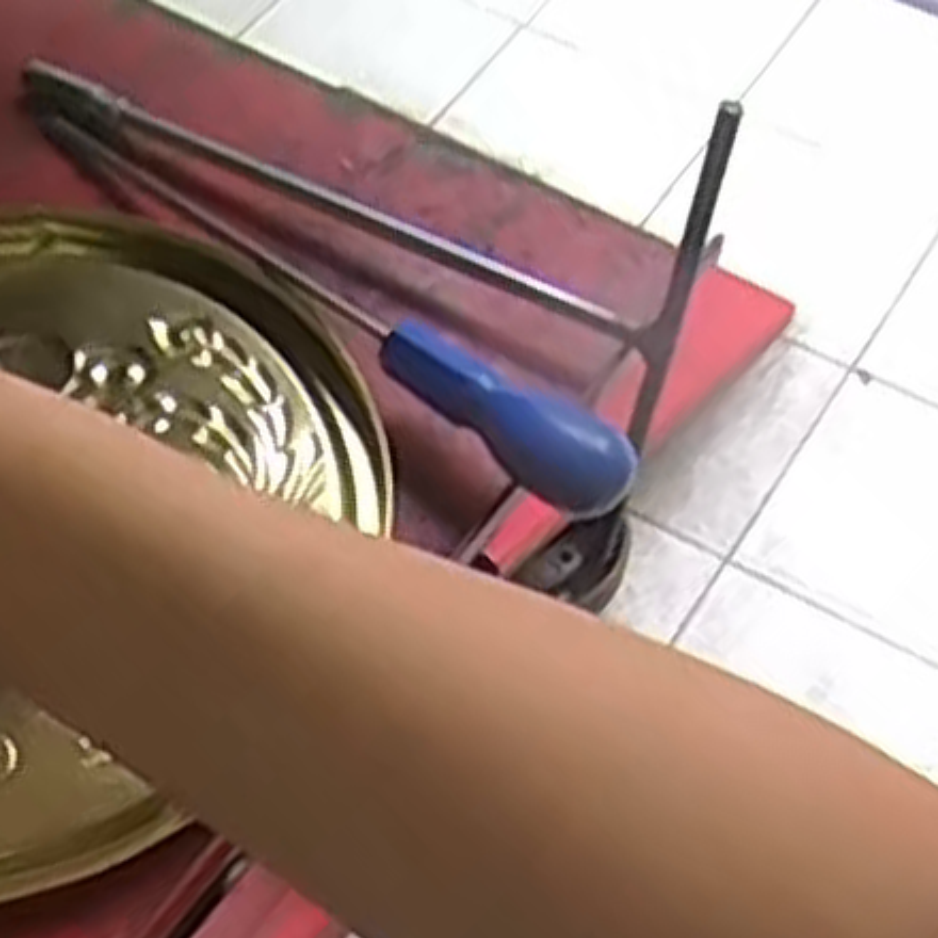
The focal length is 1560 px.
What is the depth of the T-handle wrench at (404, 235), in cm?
52.7
